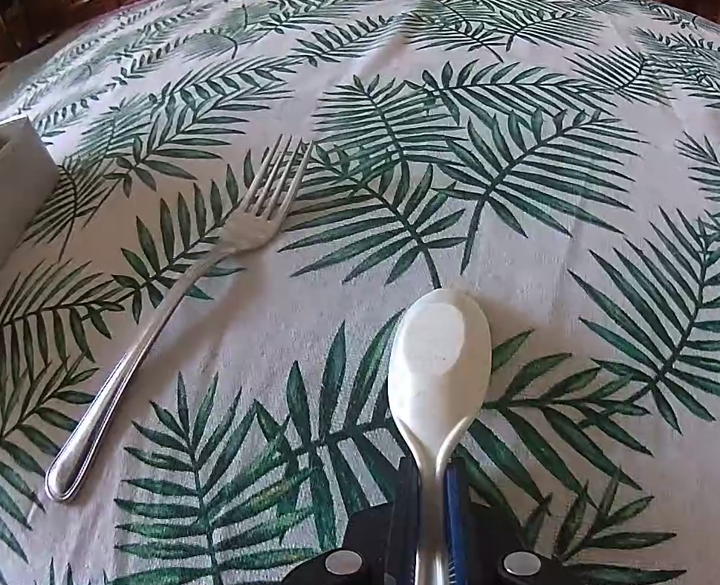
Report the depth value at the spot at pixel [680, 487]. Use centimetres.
10.5 cm
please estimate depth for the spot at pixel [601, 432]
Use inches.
4.8 in
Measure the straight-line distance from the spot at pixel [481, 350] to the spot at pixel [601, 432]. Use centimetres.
4.6 cm
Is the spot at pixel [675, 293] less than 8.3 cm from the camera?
No
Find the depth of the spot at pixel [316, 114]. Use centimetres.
24.6 cm
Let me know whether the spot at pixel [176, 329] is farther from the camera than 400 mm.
No
